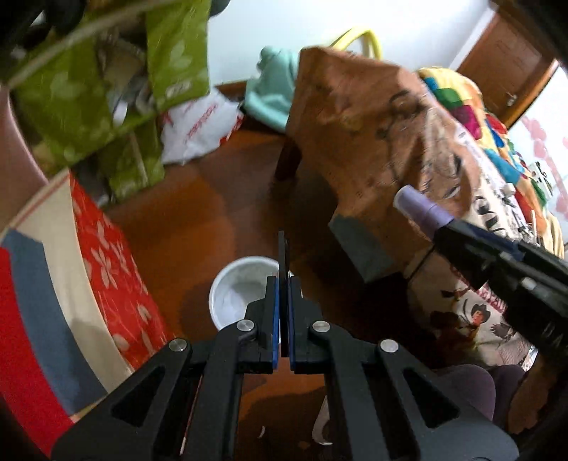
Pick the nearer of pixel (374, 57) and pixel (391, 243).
pixel (391, 243)
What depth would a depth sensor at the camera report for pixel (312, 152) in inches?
about 18.5 inches
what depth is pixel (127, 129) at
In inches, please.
about 13.5 inches
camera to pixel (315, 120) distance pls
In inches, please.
about 16.7 inches
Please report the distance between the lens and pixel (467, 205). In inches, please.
about 11.1 inches
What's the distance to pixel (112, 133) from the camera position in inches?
about 12.3 inches
